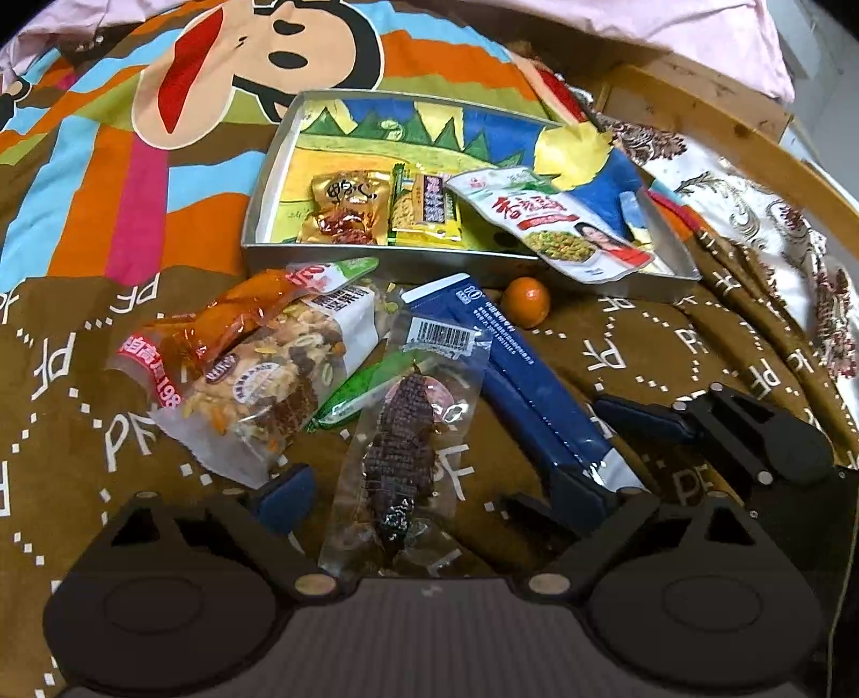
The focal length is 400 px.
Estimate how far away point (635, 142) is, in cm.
46.4
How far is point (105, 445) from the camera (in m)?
0.115
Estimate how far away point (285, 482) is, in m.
0.120
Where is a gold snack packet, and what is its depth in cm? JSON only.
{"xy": [346, 206], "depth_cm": 26.3}
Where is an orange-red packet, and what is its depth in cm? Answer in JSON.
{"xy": [214, 327], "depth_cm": 16.6}
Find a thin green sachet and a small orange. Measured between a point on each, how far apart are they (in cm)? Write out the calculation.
Thin green sachet: at (354, 397), depth ≈ 18.3 cm
Small orange: at (526, 301), depth ≈ 24.6 cm
Difference in the image plane ≈ 11.2 cm
Depth difference = 24.6 − 18.3 = 6.3 cm
Distance = √(difference in the image plane² + depth difference²) = √(11.2² + 6.3²) = 12.9 cm
